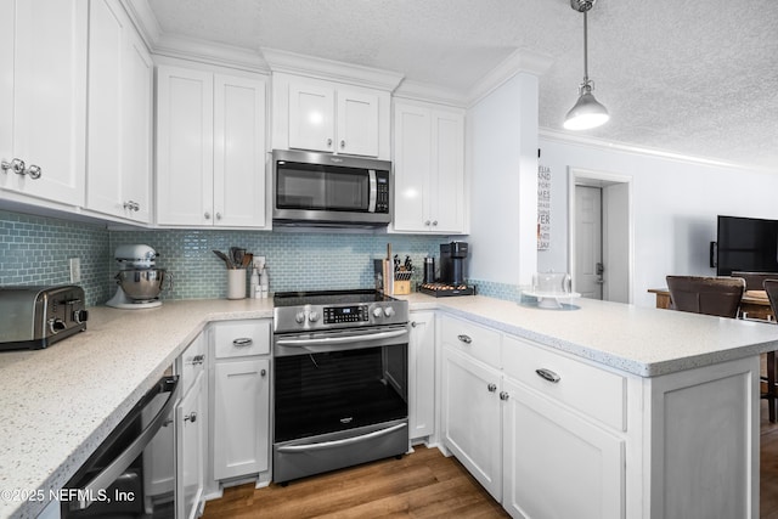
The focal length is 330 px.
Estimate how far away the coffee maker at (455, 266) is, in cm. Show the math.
Opposite edges: (454, 241), (453, 286)
Real span ≈ 33.6 cm
Span in the image = √((454 - 453)² + (286 - 241)²) = 45 px
Depth = focal length × real span / span in the image = 330 × 33.6 / 45 = 246.4 cm
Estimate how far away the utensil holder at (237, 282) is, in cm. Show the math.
Opposite edges: (237, 268), (237, 299)
Real span ≈ 20.4 cm
Span in the image = 299 - 268 = 31 px
Depth = focal length × real span / span in the image = 330 × 20.4 / 31 = 217.2 cm
